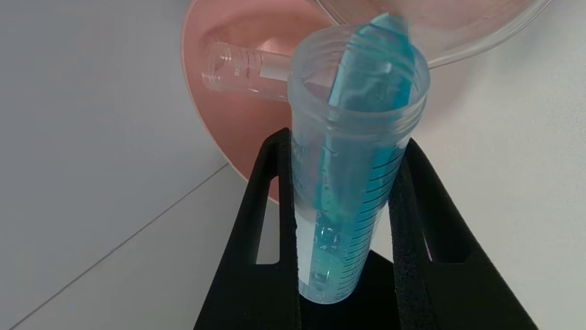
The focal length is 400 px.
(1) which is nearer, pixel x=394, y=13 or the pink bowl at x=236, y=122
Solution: Pixel x=394, y=13.
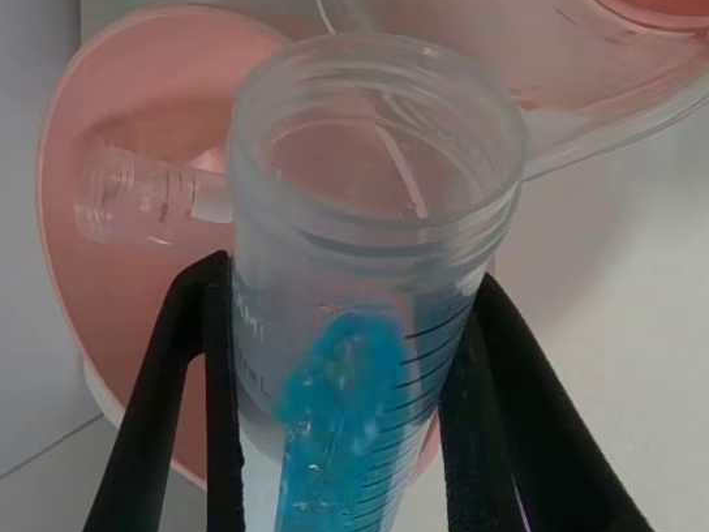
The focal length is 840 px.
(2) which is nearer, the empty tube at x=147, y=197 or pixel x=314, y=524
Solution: Pixel x=314, y=524.
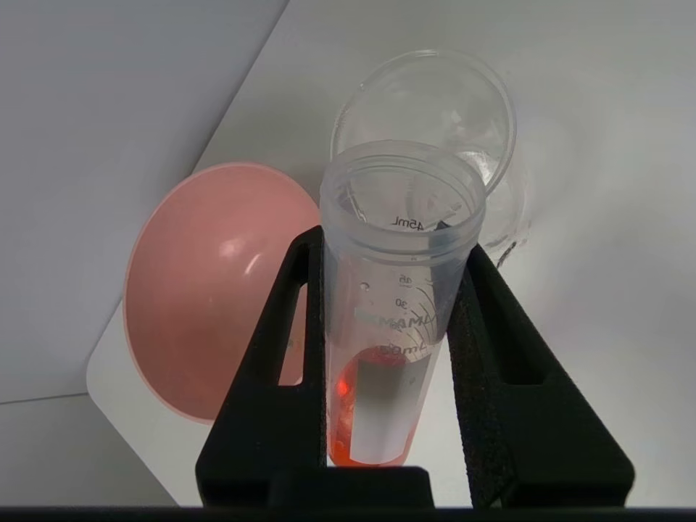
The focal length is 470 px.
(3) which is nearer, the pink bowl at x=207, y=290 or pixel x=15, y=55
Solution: Pixel x=15, y=55.
